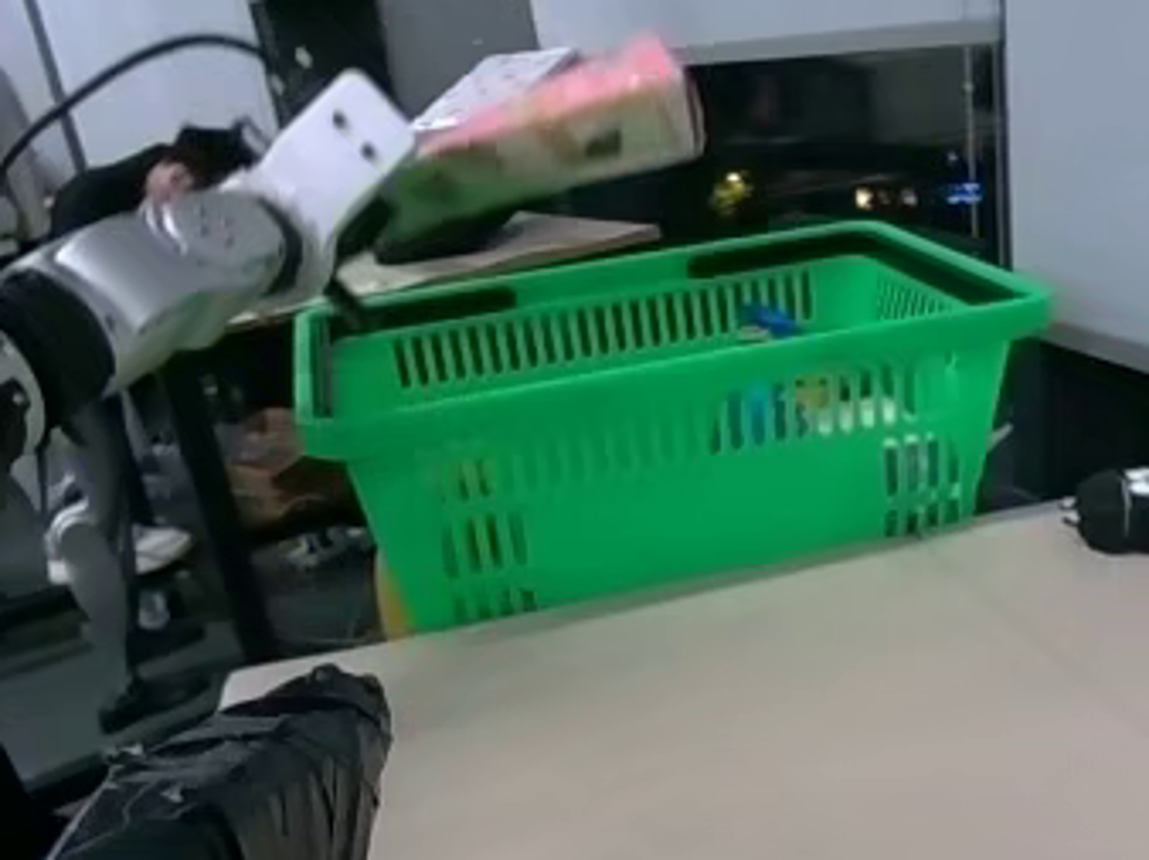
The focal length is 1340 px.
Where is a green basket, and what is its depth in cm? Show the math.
Position in the image: (566, 433)
Edge pixels: (350, 473), (1003, 360)
Span in pixels = sqrt((1003 - 350)^2 + (473 - 360)^2) = 663 px
True span: about 35.3 cm
Depth = focal length * true span / span in pixels = 1340 * 35.3 / 663 = 71.3 cm
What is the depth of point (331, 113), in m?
0.60
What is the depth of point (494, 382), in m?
0.88
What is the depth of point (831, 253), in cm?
87.8
